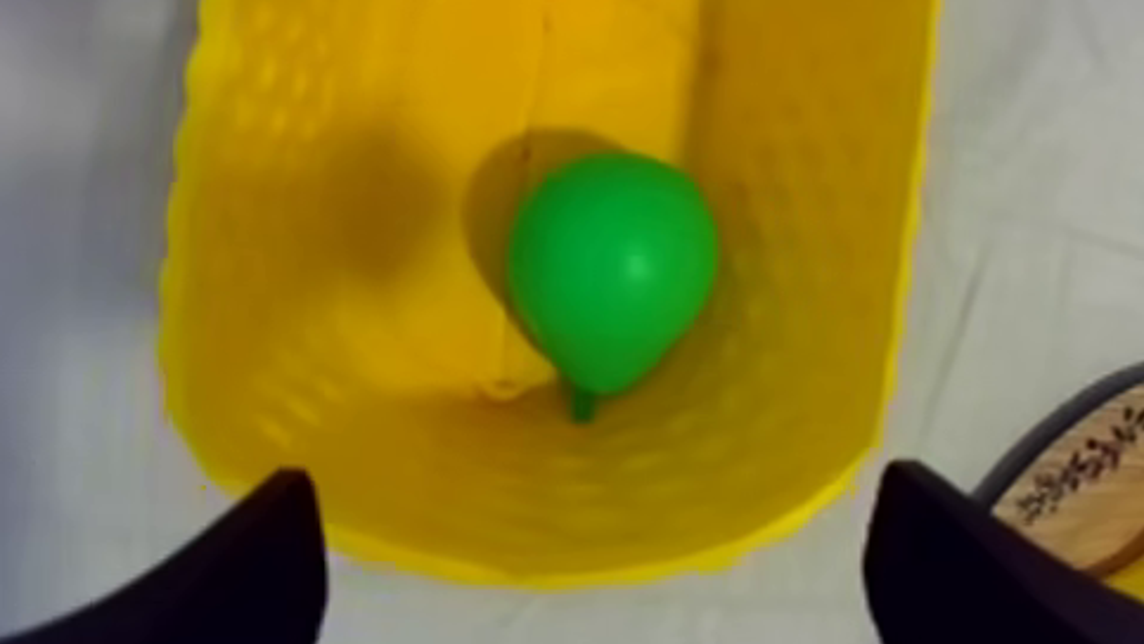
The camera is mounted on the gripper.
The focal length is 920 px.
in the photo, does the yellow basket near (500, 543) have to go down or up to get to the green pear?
up
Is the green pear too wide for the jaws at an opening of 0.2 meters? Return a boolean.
false
